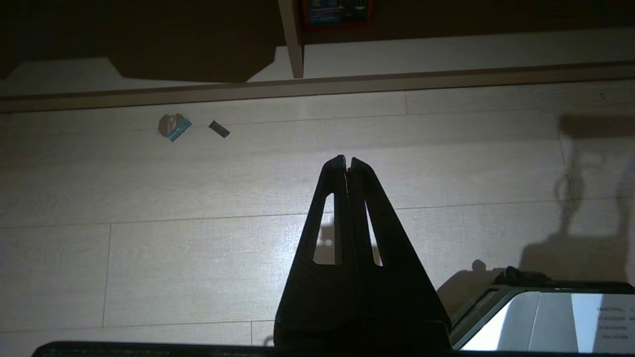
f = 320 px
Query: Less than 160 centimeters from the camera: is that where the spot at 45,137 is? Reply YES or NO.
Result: YES
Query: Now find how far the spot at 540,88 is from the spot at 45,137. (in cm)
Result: 107.0 centimeters
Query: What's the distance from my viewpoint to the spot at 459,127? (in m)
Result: 0.673 meters
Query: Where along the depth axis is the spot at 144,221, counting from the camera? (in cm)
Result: 65.3 centimeters
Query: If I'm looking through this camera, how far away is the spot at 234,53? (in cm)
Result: 63.4 centimeters
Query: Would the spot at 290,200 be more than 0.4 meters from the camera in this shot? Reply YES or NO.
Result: YES
